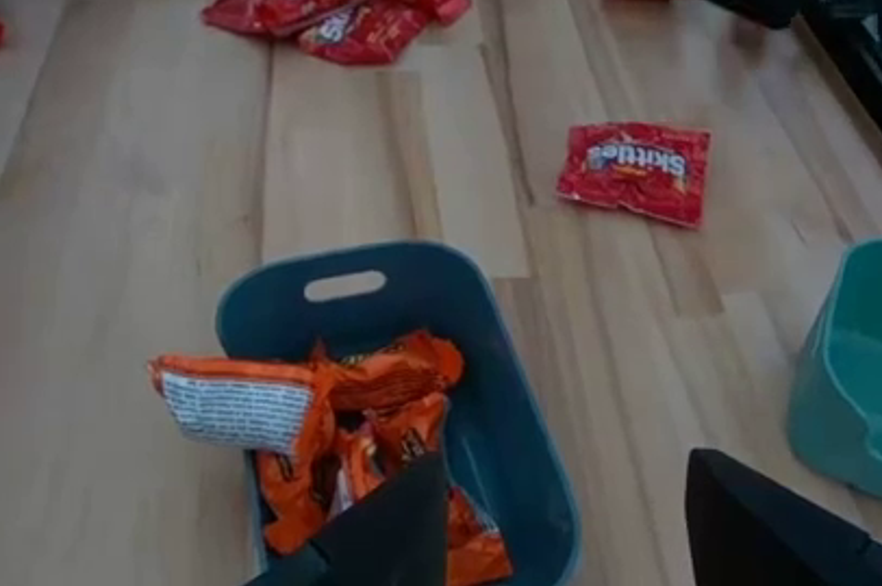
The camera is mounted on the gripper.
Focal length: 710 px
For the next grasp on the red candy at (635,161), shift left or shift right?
Right
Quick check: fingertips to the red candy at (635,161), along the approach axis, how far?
31.7 centimetres
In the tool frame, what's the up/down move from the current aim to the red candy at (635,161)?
2.1 centimetres up
